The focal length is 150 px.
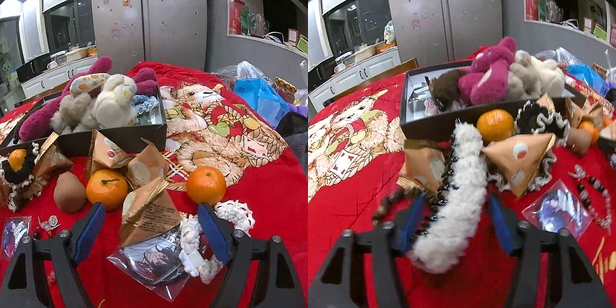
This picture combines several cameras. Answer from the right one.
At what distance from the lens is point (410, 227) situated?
7.5 centimetres

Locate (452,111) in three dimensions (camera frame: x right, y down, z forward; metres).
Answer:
(-0.010, -0.044, 0.145)

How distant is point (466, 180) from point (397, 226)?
5.3 cm

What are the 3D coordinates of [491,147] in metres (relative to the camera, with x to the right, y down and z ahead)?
(0.023, -0.005, 0.109)

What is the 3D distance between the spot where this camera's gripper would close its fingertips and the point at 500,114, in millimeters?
90

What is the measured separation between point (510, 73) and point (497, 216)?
7.40 inches

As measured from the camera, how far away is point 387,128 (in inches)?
7.85

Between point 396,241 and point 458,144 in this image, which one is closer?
point 396,241

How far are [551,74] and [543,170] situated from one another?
177 mm

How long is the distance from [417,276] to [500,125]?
152mm

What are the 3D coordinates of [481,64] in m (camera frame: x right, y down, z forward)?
(0.035, -0.151, 0.212)

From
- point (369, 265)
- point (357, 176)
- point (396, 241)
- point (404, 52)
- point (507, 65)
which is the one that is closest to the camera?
point (396, 241)

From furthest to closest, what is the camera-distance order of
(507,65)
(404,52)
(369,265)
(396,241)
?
(404,52) > (507,65) > (369,265) > (396,241)

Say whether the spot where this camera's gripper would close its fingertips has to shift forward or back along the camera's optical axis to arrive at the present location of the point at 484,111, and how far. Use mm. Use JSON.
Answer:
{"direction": "forward", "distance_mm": 24}

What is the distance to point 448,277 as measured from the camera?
0.261 feet

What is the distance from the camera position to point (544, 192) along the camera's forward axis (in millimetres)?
120

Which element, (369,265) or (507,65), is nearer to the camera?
(369,265)

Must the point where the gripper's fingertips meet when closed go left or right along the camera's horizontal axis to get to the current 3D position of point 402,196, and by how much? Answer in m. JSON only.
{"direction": "left", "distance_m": 0.051}

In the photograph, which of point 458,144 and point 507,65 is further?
point 507,65

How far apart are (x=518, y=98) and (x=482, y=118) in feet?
0.292

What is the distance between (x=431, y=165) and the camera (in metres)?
0.116

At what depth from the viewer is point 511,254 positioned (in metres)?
0.058

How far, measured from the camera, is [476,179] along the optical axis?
9.7 centimetres

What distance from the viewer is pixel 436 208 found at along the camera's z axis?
8.7 centimetres

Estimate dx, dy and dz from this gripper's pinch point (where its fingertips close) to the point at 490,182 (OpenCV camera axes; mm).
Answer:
(31, -13, 1)

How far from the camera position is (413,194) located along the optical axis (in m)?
0.122

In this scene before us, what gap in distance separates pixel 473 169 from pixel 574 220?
0.356ft
